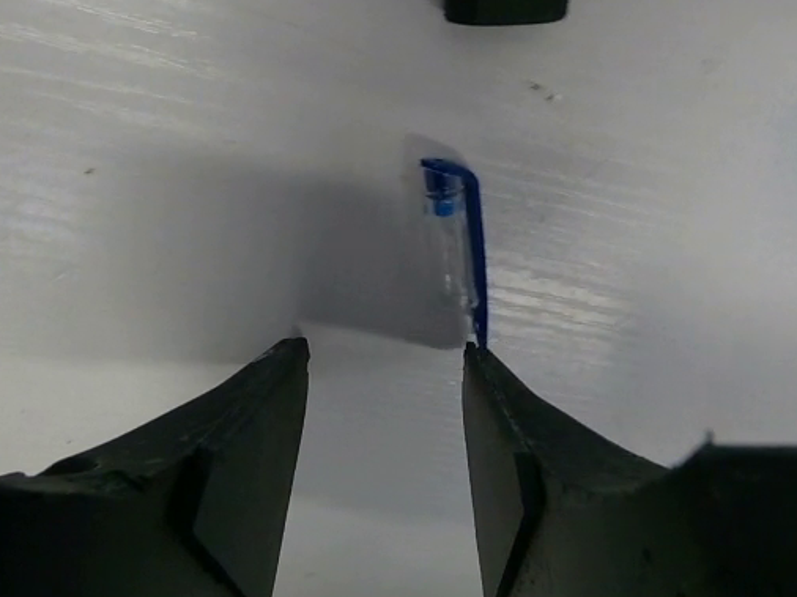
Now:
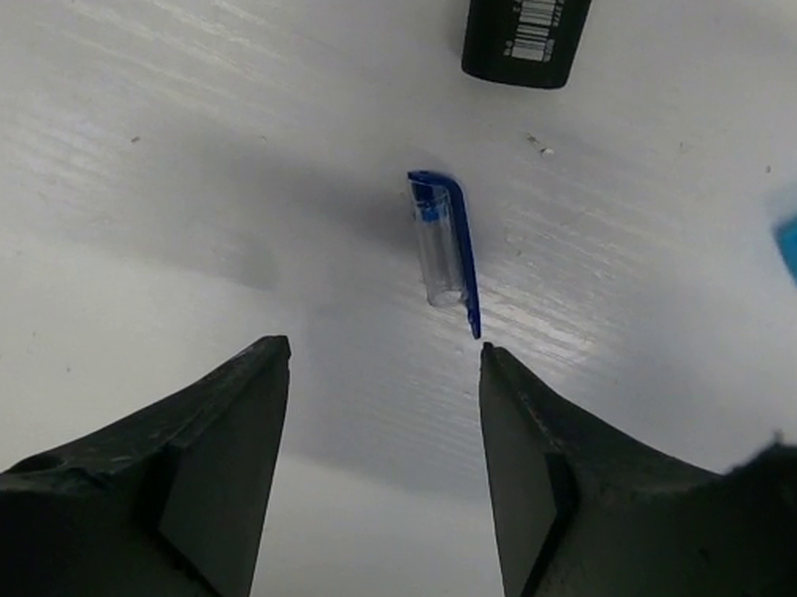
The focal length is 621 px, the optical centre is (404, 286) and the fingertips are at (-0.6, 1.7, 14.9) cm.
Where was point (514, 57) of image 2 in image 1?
out of view
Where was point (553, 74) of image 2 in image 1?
[552, 3]
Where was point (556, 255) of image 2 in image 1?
[584, 214]
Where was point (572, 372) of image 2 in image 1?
[619, 339]
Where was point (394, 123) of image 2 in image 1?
[380, 99]
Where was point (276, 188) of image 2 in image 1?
[257, 199]
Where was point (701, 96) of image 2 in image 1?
[720, 2]
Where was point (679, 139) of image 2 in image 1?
[701, 57]
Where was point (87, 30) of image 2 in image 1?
[6, 55]
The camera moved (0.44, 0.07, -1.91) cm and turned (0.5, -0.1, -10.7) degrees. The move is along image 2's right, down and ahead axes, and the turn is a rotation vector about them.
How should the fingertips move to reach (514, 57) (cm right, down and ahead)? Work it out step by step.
In image 1: out of view, so can't triangulate
Depth by eye: about 13.0 cm
Right of the camera = (x - centre x) * depth / focal length = (514 - 404) * 13.0 / 621 = 2.3 cm
Down from the camera = (y - centre y) * depth / focal length = (57 - 286) * 13.0 / 621 = -4.8 cm
From the fingertips = (right, down, depth) - fingertips = (2.3, -4.8, 13.0) - (-0.6, 1.7, 14.9) = (2.9, -6.5, -1.9) cm
Between the fingers? no
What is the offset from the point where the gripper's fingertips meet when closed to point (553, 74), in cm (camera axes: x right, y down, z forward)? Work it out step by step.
In image 1: (552, 3)
Lens distortion: small
With the camera's turn undone = (552, 3) rotated by (-0.5, 0.1, 10.7) degrees = (602, 42)
Parallax in x = 602 - 553 = 49 px
Pixels from centre = 602 - 404 = 198 px
Depth = (focal length * move right - pixels from centre * move ahead) / parallax = (621 * 0.44 - 198 * (-1.91)) / 49 = (273.24 - (-378.18)) / 49 = 651.42 / 49 = 13.3 cm
Right of the camera = (x - centre x) * depth / focal length = (553 - 404) * 13.3 / 621 = 3.2 cm
Down from the camera = (y - centre y) * depth / focal length = (74 - 286) * 13.3 / 621 = -4.5 cm
From the fingertips = (right, down, depth) - fingertips = (3.2, -4.5, 13.3) - (-0.6, 1.7, 14.9) = (3.8, -6.2, -1.6) cm
Between the fingers? no
